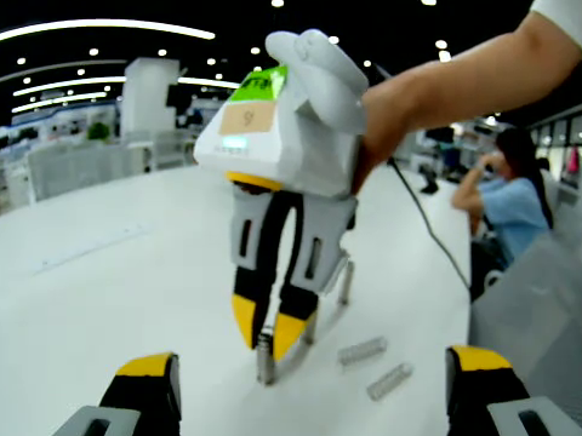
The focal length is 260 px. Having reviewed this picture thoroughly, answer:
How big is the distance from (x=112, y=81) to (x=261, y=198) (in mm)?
6572

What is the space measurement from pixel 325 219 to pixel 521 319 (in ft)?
0.916

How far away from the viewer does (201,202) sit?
2.195 feet

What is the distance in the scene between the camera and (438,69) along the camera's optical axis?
161 millimetres

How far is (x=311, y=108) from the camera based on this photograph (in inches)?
3.76

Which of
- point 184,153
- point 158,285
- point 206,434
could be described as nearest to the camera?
point 206,434

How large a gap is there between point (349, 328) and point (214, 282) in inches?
7.55

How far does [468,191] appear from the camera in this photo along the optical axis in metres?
0.847

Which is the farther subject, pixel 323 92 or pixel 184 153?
pixel 184 153

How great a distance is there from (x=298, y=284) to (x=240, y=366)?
0.124m

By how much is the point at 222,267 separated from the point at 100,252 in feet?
0.810

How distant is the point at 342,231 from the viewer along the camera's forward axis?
0.498 ft

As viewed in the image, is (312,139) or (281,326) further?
(281,326)

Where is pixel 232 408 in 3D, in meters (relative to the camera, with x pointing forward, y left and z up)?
(0.168, 0.052, -0.157)

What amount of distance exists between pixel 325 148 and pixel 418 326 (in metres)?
0.276

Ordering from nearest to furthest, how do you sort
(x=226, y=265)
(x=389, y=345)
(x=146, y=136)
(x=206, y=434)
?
(x=206, y=434) → (x=389, y=345) → (x=226, y=265) → (x=146, y=136)

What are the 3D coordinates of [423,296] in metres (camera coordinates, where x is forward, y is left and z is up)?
(0.335, -0.197, -0.115)

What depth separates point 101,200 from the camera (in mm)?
650

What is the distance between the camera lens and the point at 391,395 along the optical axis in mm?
182

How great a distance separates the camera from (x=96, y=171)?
0.838 m

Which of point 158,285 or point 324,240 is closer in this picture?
point 324,240

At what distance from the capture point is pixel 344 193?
14.2 cm

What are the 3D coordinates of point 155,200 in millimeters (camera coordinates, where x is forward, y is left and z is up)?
(663, 386, 55)
